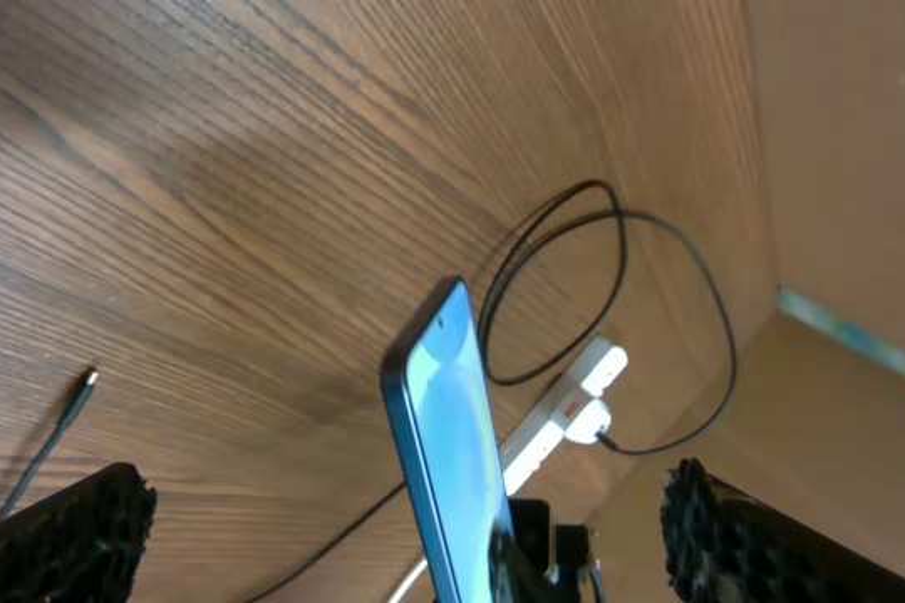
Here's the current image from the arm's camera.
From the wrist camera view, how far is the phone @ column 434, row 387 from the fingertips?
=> 73 mm.
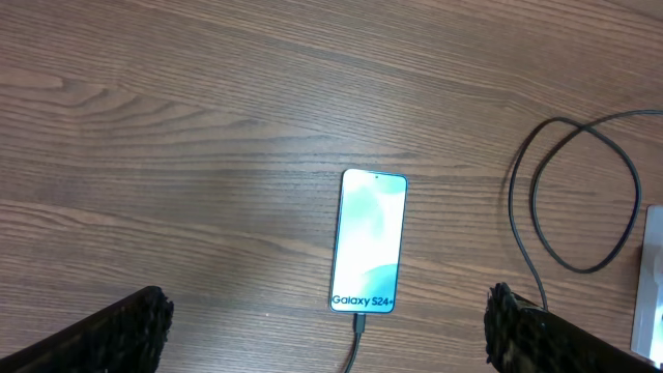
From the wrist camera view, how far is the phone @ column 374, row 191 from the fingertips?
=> 287 mm.
